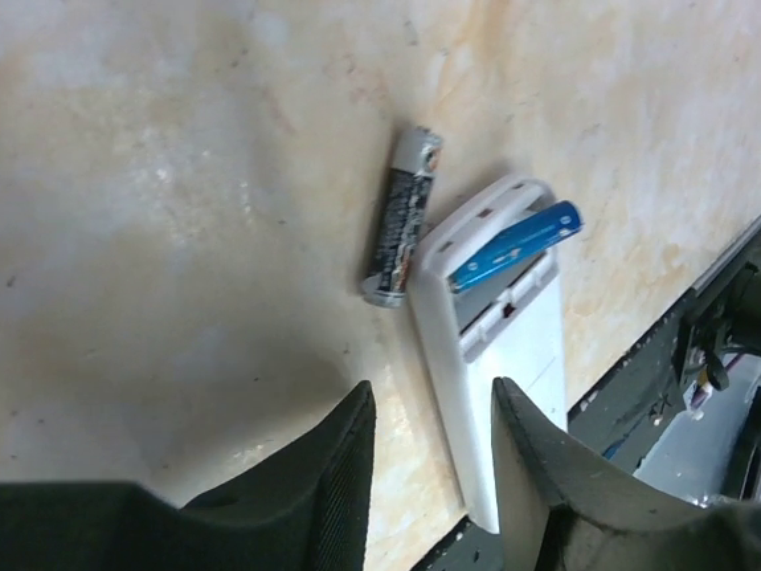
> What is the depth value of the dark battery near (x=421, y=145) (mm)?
around 130 millimeters
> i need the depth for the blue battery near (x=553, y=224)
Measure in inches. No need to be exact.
around 6 inches
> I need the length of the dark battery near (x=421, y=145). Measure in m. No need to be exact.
around 0.04 meters
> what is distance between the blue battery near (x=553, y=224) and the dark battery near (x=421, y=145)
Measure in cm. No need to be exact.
around 5 centimeters
